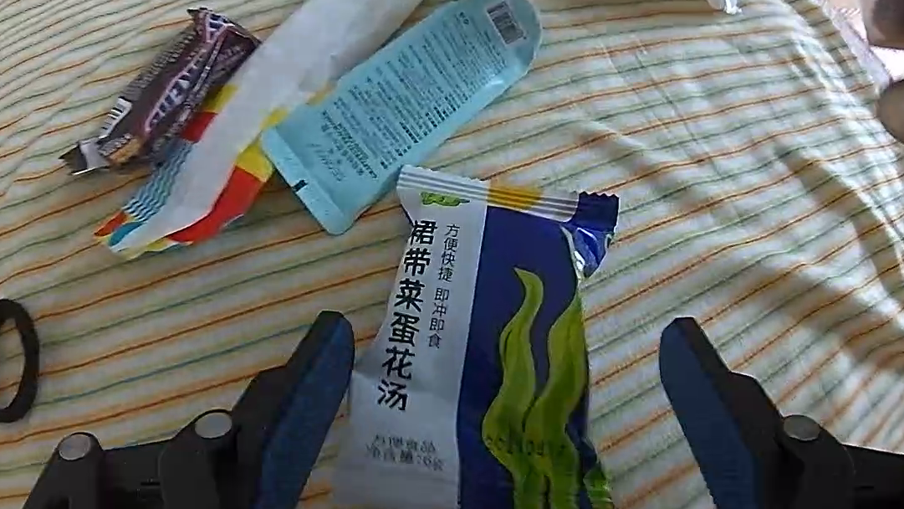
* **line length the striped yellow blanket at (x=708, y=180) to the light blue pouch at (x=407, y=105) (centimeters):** 11
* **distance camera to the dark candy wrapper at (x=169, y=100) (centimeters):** 14
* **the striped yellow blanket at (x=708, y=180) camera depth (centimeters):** 18
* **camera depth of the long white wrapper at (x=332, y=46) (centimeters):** 16
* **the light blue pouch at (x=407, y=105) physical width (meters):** 0.04
